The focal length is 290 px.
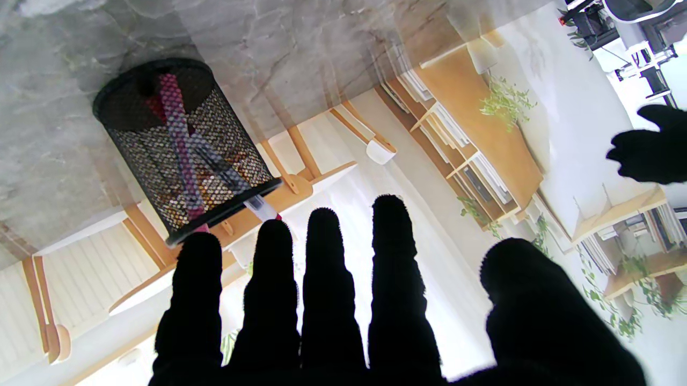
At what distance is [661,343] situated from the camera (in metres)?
0.669

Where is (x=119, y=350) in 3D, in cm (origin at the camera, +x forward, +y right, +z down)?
(38.2, -28.6, 20.6)

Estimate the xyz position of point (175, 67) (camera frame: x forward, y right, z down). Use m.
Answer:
(0.179, -0.099, -0.078)

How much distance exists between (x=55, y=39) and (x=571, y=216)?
855 mm

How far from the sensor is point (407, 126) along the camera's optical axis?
56.0 cm

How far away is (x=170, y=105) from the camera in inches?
7.09

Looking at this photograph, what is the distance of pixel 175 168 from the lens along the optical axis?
0.594 feet

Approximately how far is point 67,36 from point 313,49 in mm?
187

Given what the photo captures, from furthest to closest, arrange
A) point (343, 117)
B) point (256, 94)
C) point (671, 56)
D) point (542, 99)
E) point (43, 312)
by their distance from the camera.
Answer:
point (671, 56), point (542, 99), point (343, 117), point (43, 312), point (256, 94)

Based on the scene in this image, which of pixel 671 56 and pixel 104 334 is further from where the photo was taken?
pixel 671 56

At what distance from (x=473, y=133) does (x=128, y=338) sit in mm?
674

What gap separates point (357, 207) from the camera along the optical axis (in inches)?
19.08

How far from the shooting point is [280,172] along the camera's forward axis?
1.566 ft

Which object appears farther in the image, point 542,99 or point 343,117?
point 542,99

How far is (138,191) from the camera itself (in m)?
0.377

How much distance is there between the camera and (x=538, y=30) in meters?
0.739

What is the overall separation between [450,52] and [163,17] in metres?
0.642

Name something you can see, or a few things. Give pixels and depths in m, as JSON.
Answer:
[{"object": "pen cup", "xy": [185, 142], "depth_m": 0.185}]
